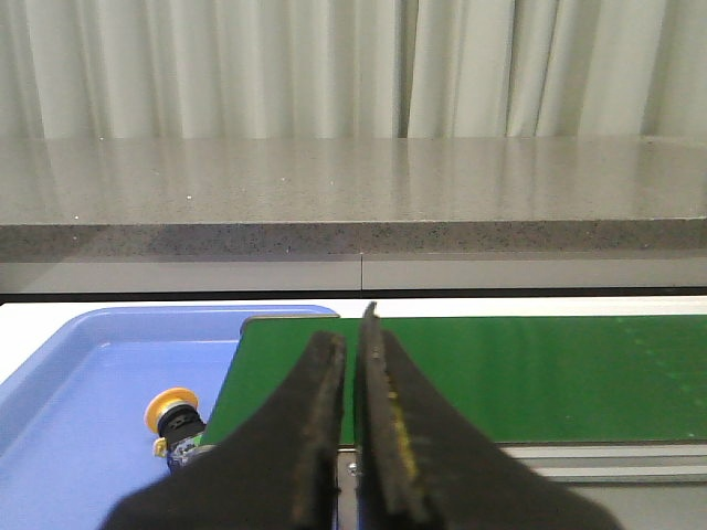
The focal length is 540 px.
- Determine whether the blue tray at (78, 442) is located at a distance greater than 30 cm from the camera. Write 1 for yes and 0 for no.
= 1
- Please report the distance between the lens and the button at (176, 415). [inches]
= 15.2
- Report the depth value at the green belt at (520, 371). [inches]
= 14.5
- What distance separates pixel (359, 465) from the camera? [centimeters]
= 10.7
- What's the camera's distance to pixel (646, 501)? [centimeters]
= 31.6
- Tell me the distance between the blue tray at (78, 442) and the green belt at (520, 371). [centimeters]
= 32.5
